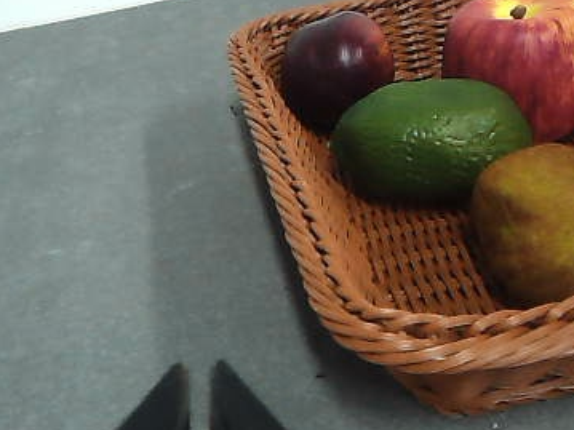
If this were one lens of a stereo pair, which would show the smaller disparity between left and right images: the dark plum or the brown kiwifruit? The dark plum.
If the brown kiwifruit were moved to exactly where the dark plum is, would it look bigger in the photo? No.
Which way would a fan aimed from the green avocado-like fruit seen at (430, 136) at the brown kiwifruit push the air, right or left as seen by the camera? Right.
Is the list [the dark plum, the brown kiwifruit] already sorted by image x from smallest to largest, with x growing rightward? Yes.
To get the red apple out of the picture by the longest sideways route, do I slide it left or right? Left.
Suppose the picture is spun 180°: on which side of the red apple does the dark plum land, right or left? Right.
